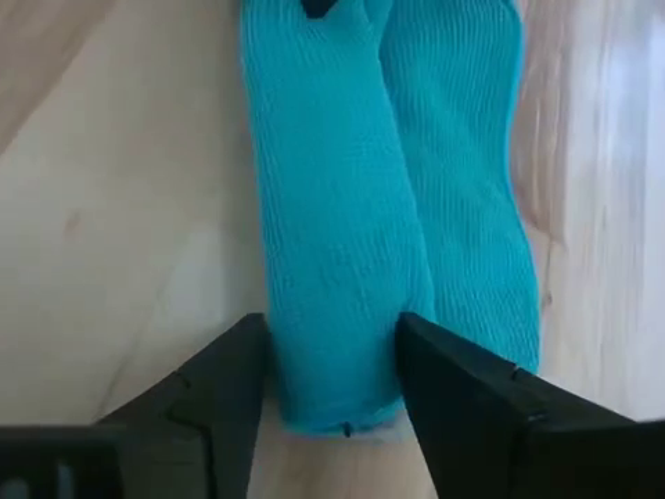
What lateral offset separates the teal towel at column 347, row 268 from the gripper's fingertips, in cm?
0.4 cm to the right
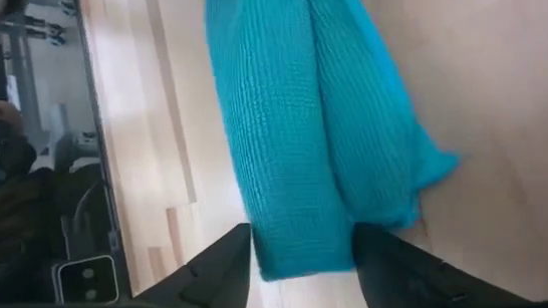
What lateral offset separates the teal towel at column 337, row 158 from the gripper's fingertips, in cm?
1.1 cm to the right
